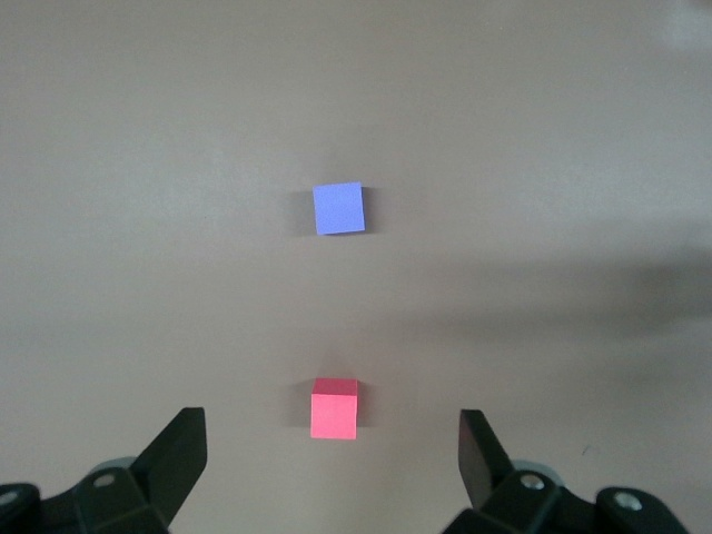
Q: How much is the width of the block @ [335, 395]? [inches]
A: about 2.3 inches
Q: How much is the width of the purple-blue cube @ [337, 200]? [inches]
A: about 2.3 inches
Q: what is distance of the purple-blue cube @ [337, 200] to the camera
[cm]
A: about 53.8 centimetres
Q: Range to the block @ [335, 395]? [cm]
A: about 56.9 centimetres
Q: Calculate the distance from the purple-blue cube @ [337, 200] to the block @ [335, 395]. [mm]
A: about 254 millimetres
